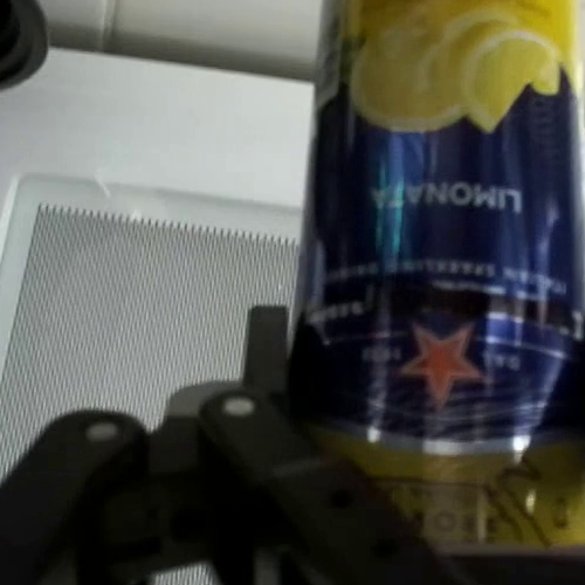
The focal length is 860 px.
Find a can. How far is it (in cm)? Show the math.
Pixel: (449, 185)
Edges: (301, 232), (584, 223)
Apparent size = √((584 − 301)² + (232 − 223)²) = 283 px
Real size ≈ 5.1 cm
Depth = focal length × real size / apparent size = 860 × 5.1 / 283 = 15.5 cm
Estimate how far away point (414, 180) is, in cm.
14.7
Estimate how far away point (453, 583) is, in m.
0.08
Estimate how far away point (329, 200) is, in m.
0.16
